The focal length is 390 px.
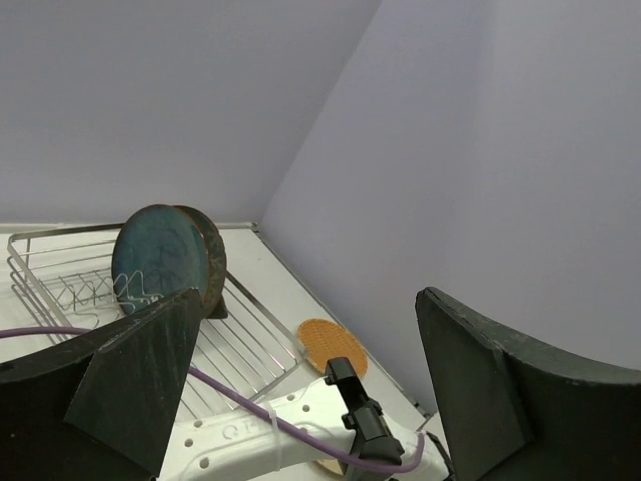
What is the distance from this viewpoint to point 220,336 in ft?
2.484

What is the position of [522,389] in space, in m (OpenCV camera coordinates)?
(0.036, 0.026, 0.070)

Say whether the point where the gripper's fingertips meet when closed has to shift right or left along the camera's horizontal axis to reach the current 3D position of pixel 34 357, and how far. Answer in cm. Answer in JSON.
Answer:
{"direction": "left", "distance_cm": 5.1}

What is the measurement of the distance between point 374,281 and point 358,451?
26.88 inches

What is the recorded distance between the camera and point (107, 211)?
86.0cm

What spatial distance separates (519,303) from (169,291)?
68.8cm

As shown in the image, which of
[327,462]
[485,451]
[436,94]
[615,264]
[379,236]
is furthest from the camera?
[379,236]

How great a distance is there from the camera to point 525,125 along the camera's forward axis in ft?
2.607

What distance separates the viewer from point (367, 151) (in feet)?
3.325

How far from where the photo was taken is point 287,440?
34.0 centimetres

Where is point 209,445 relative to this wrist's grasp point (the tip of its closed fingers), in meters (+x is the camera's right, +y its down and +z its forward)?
(-0.089, 0.149, 0.174)

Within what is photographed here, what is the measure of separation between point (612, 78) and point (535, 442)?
87.4 centimetres

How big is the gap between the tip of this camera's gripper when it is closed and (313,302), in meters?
0.897

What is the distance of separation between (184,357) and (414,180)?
0.875 m

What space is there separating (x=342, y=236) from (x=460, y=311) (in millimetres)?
964

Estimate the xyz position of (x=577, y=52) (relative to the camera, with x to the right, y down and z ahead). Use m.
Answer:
(0.483, -0.367, 0.736)

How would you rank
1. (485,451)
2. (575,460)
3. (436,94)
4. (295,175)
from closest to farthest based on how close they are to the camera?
(575,460)
(485,451)
(436,94)
(295,175)

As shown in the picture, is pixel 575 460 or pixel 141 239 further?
pixel 141 239

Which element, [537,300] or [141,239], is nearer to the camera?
[141,239]

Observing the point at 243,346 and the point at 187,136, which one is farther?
the point at 187,136

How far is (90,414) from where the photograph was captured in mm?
78

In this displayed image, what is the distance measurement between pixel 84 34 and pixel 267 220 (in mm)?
695

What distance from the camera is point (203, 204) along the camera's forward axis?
1.038 m

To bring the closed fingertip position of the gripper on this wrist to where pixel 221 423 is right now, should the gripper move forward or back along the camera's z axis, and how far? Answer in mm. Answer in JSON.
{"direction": "forward", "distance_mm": 192}

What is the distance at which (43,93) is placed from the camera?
24.93 inches

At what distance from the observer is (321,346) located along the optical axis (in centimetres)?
88.2

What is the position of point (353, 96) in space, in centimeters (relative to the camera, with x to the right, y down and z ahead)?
(7.8, -39.4, 103.1)
